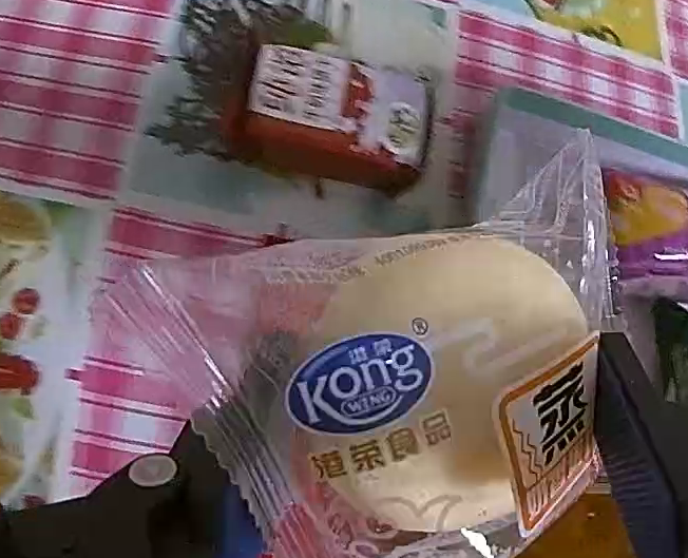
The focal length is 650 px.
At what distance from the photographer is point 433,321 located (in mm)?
98

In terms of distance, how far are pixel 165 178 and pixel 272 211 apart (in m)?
0.041

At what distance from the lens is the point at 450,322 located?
99 millimetres

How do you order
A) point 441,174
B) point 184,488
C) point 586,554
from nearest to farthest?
point 184,488, point 586,554, point 441,174

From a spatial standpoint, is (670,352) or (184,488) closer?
(184,488)

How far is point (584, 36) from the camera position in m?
0.288

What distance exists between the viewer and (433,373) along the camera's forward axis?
0.314 feet

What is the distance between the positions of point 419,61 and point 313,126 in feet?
0.238

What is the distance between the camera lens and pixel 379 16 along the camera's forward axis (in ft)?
0.862

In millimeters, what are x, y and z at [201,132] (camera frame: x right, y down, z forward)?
(-54, -53, 234)

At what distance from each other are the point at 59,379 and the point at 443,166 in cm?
16.6

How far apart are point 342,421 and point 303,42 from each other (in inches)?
7.85

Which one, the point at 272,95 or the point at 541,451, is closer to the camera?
the point at 541,451

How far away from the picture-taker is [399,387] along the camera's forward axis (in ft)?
0.306

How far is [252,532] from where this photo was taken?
90mm

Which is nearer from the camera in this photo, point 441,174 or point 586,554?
point 586,554

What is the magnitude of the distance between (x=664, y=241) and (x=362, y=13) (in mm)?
157

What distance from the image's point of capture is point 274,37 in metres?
0.249

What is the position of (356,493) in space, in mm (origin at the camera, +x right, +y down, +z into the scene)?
(1, 31, 92)

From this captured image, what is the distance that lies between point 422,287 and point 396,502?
33 millimetres

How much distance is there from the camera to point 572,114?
0.788 ft

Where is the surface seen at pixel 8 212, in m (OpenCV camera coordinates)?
(-0.121, -0.019, 0.211)

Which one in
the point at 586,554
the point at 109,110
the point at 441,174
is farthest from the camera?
the point at 441,174
